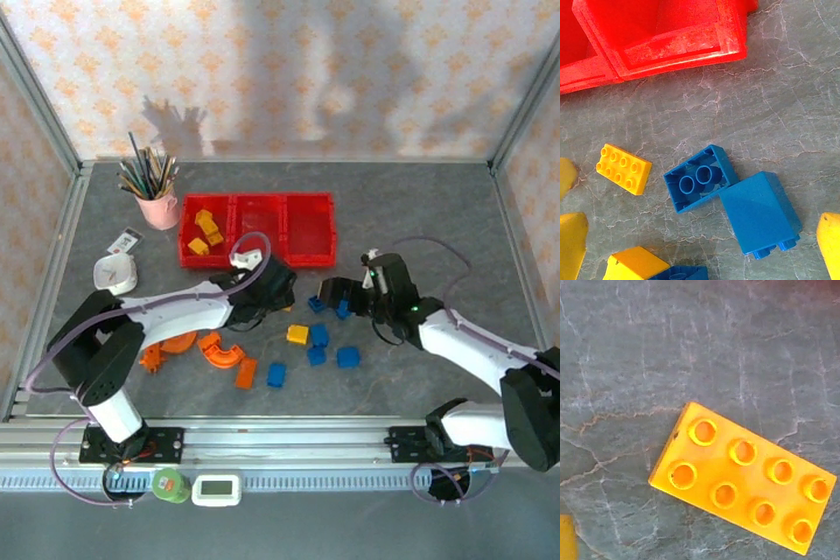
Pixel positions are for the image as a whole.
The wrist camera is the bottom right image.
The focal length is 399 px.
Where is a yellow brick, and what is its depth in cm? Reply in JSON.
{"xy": [741, 477], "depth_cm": 14.0}
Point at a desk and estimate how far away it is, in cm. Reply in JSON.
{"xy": [577, 326], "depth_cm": 13.9}
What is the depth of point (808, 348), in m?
0.162
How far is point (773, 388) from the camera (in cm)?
15.7
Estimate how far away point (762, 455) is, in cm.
14.2
